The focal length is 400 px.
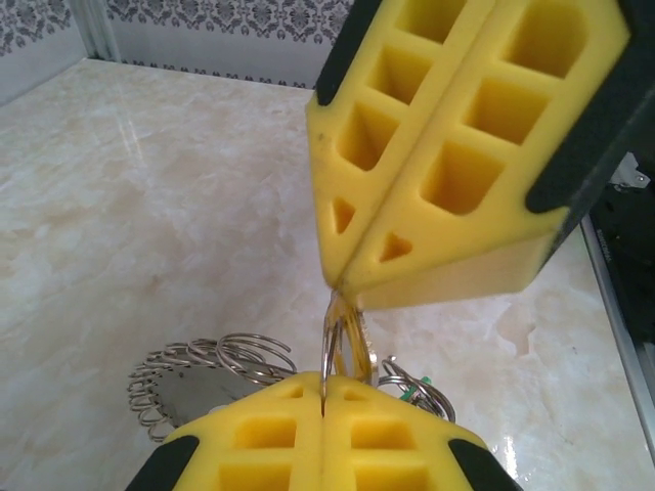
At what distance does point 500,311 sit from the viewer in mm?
315

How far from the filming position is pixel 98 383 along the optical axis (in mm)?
265

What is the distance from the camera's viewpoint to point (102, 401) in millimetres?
257

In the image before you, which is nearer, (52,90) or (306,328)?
(306,328)

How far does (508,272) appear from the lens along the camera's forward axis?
6.9cm

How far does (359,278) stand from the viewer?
7.2 cm

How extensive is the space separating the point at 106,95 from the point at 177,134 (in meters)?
0.16

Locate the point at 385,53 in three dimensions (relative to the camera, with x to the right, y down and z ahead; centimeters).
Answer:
(1.2, -3.6, 7.3)

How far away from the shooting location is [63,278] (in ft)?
1.07

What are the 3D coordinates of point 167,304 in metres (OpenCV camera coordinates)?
(-0.119, 0.043, 0.311)

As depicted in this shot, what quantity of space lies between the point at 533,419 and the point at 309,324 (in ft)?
0.53

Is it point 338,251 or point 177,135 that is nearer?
point 338,251

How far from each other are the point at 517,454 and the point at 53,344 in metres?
0.32

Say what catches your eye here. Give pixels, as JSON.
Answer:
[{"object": "keyring", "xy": [194, 394]}]

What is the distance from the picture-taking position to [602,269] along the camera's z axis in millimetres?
350

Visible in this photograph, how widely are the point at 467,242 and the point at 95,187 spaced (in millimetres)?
435

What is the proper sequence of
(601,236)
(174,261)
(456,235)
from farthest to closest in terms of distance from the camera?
(601,236), (174,261), (456,235)

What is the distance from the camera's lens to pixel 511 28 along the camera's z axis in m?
0.06
